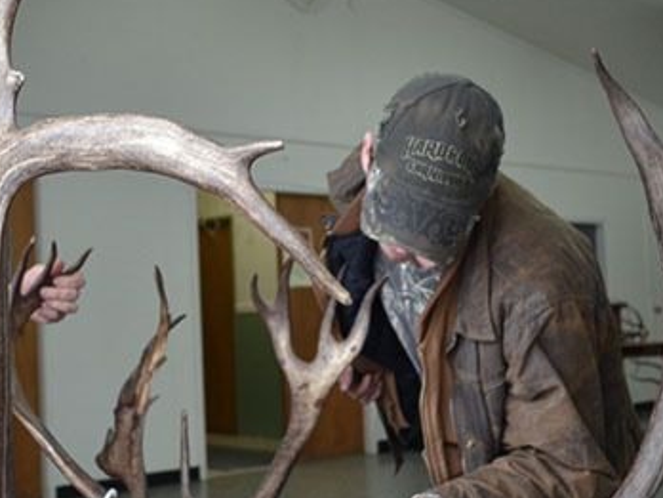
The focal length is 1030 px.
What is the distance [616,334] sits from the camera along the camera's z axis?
1931 millimetres

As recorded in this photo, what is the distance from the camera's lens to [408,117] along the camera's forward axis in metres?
1.73

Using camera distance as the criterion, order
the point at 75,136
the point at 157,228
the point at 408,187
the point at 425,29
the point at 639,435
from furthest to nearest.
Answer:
1. the point at 425,29
2. the point at 157,228
3. the point at 639,435
4. the point at 408,187
5. the point at 75,136

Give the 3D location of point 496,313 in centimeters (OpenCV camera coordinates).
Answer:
(28, 11, 179)

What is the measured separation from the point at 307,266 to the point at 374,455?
7732mm

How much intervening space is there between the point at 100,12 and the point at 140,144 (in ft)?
20.8

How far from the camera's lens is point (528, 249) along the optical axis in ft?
6.02

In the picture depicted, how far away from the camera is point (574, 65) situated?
36.3 ft

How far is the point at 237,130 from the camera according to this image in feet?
25.8

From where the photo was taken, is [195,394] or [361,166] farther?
[195,394]

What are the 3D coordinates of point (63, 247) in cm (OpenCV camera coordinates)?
(-181, -1, 687)

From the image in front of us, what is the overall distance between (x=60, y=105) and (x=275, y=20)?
2.14 m

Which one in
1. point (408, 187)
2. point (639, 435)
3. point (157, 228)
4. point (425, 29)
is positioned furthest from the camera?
point (425, 29)

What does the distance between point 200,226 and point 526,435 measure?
867 centimetres

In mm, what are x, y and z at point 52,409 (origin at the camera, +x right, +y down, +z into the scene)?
(-1847, 1059, 6709)

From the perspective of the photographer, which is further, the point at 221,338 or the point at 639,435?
the point at 221,338

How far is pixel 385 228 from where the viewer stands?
1.71 meters

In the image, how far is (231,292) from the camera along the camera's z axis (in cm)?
1008

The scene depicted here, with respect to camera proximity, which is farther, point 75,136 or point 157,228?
point 157,228

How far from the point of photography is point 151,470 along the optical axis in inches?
286

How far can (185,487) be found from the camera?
2.12 metres

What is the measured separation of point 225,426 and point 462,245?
8734mm

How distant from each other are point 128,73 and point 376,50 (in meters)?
2.56
